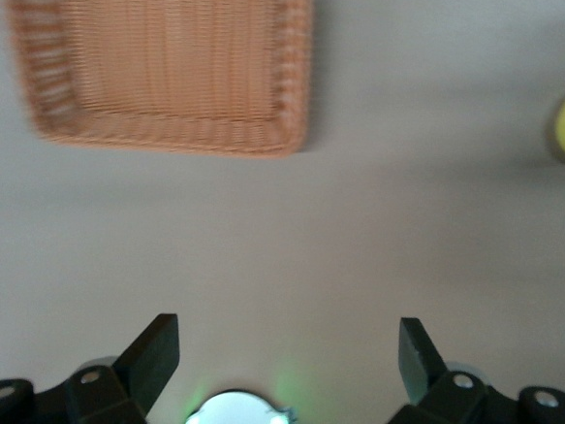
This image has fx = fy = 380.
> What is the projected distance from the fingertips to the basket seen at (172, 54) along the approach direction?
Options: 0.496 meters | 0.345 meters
0.345 meters
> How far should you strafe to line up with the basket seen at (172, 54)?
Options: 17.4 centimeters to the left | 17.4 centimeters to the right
17.4 centimeters to the left
